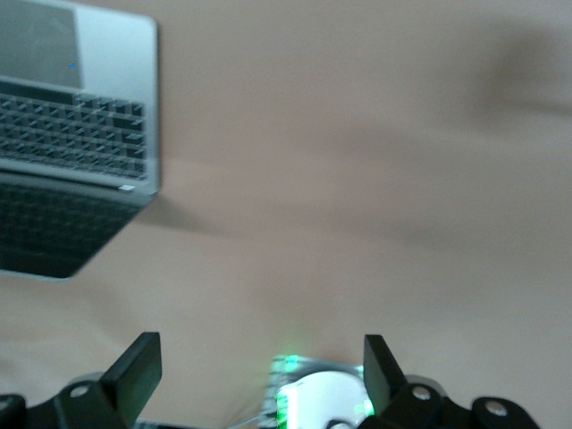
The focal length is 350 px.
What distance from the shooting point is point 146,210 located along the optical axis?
492mm

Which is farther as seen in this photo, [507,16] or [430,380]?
[430,380]

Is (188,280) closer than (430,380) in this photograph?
Yes

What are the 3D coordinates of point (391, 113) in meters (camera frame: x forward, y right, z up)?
(0.419, 0.126, 0.125)

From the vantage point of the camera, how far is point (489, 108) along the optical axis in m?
0.41

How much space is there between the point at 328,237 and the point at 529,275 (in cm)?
32.2

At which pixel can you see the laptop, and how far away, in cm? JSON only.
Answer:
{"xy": [71, 152], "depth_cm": 44.4}

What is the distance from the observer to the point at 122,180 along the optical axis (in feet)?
1.51

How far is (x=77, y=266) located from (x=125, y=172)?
7.30 inches

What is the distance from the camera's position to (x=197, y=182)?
469 millimetres

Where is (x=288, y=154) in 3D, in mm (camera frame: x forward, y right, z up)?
(447, 0, 80)

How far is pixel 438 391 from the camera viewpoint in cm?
10.6

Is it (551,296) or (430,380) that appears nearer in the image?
(551,296)

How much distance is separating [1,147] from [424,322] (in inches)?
26.50

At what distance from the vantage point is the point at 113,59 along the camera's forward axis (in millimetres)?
388

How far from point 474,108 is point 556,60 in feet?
0.31

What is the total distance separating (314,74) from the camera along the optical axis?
401mm

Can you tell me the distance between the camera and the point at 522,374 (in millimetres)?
636
